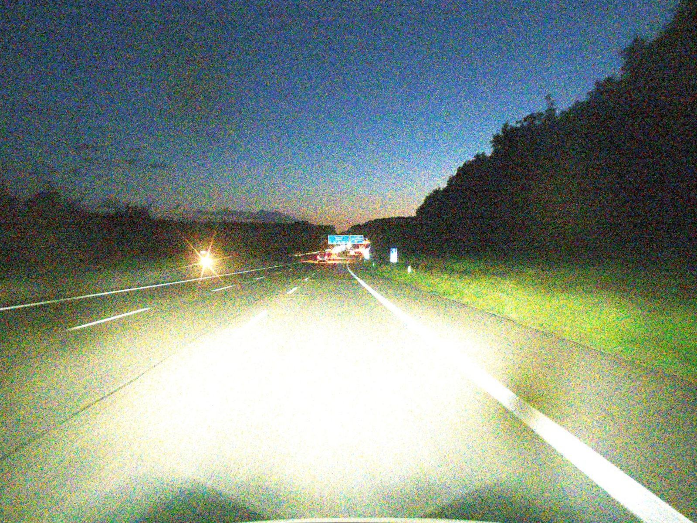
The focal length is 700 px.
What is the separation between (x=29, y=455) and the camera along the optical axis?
215 inches

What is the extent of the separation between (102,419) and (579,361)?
300 inches

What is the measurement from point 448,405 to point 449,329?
8815mm

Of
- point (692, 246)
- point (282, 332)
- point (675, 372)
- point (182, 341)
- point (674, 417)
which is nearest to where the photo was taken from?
point (674, 417)

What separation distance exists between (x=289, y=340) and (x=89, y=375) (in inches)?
196

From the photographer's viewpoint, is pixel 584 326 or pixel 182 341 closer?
pixel 182 341

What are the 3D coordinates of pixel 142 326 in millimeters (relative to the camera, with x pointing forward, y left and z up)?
(15876, 4661, -1392)

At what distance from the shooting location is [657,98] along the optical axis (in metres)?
39.4

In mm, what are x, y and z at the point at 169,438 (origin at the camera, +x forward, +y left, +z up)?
(6088, 1555, -1459)

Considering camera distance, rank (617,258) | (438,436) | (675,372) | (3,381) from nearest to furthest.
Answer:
1. (438,436)
2. (3,381)
3. (675,372)
4. (617,258)

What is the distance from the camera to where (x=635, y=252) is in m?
21.1

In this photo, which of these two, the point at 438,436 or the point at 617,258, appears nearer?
the point at 438,436

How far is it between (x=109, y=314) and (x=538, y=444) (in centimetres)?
1549

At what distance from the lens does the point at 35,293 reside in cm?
2410

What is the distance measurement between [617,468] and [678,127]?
28.6 metres

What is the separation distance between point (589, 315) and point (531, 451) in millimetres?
10223

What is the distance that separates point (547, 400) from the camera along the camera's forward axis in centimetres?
805

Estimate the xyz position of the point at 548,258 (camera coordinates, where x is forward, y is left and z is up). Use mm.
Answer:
(33447, -9479, 151)

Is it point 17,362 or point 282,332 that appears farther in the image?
point 282,332

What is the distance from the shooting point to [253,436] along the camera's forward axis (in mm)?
6209

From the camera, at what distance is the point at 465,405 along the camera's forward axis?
774 centimetres

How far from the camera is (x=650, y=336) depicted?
40.6 feet

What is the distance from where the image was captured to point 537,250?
120 feet
